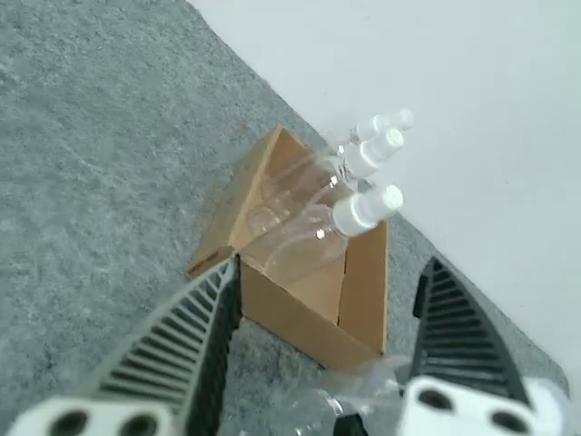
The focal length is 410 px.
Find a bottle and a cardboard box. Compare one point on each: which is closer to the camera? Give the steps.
Bottle: at (311, 240), depth: about 26.2 cm
Cardboard box: at (336, 291), depth: about 39.3 cm
Depths: 26.2 < 39.3
Closer to the camera: bottle
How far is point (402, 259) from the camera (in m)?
0.525
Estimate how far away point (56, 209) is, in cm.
24.5
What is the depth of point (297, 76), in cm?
48.9
